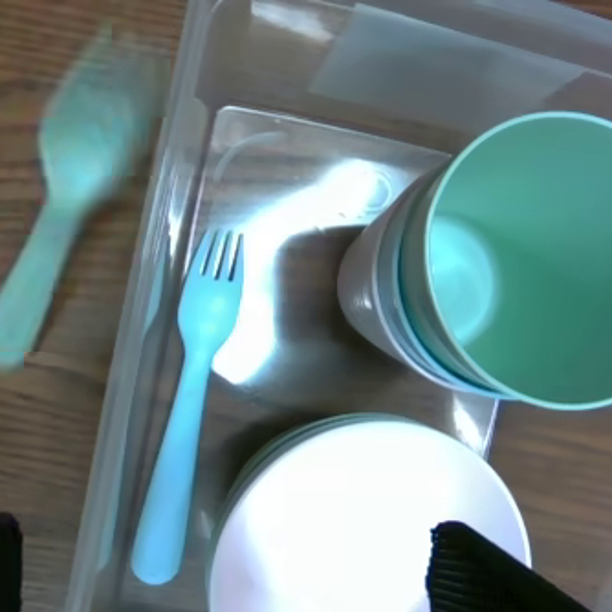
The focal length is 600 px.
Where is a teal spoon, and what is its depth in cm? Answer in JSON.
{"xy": [55, 200], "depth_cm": 26.3}
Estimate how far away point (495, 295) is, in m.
0.25
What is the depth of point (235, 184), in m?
0.27
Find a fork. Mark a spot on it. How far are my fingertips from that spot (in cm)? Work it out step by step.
Where the fingertips would meet: at (225, 542), depth ~ 9.5 cm
Fork: at (189, 433), depth ~ 25.1 cm
Forward = object depth - fingertip depth = 25.1 - 9.5 = 15.6 cm
Right of the fingertips ~ -1.7 cm
Down from the fingertips ~ 0.9 cm
Total distance = sqrt(forward**2 + right**2 + down**2) = sqrt(15.6**2 + (-1.7)**2 + 0.9**2) = 15.7 cm
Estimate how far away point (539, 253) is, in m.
0.22
